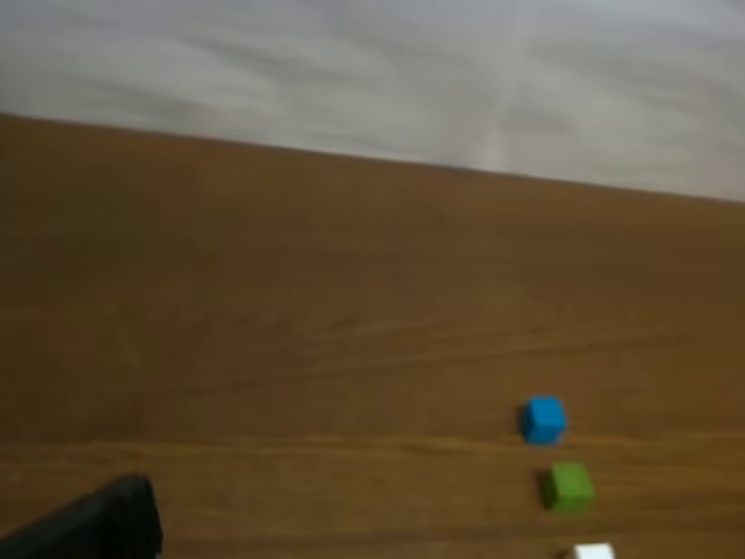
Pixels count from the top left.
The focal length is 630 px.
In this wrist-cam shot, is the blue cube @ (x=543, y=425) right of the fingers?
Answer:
Yes
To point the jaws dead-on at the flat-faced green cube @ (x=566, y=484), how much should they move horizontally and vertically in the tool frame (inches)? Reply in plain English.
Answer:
Move the gripper 2.5 inches to the right and 10.3 inches down.
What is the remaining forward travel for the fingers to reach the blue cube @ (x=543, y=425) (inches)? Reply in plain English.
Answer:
13.0 inches in the pointing direction.
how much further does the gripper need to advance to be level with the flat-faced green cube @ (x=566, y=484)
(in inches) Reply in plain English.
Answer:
About 11.0 inches, forward only.
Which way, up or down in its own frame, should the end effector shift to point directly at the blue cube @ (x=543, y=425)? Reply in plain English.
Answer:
In gripper coordinates, pointing straight at the blue cube @ (x=543, y=425) requires the gripper to move down.
